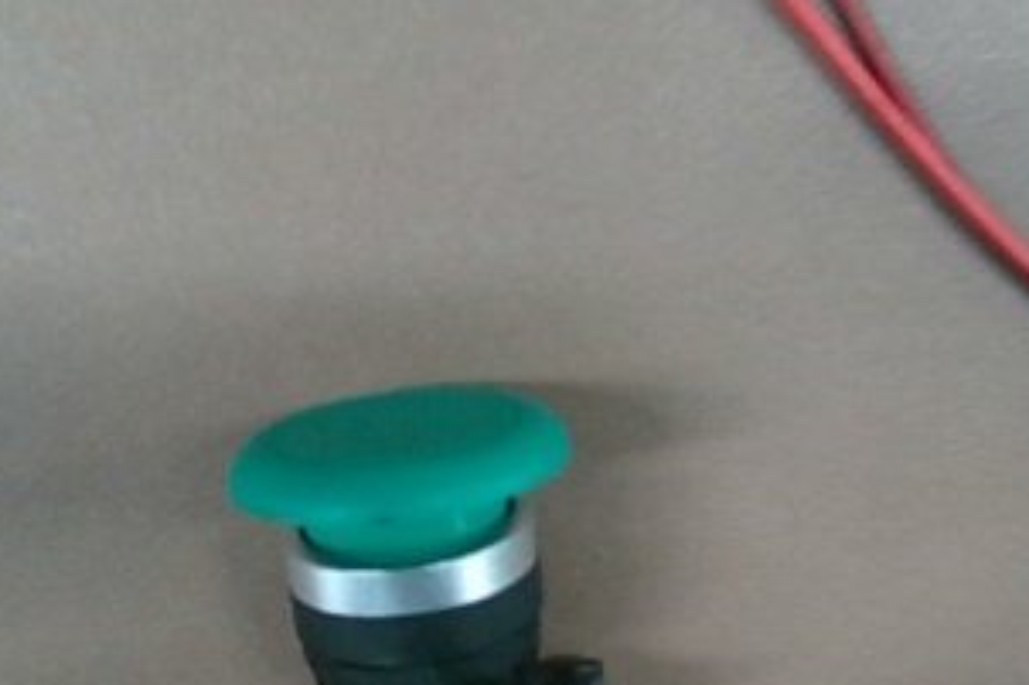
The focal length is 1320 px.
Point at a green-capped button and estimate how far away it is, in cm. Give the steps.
Location: (396, 478)
Opposite edges: (240, 507), (566, 448)
Size in pixels = sqrt((566 - 240)^2 + (507 - 448)^2) = 331 px
Actual size ≈ 3.7 cm
Distance from the camera = focal length * actual size / size in pixels = 1320 * 3.7 / 331 = 14.8 cm
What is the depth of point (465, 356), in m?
0.17
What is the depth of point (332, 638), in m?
0.15
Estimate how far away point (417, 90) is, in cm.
16.0
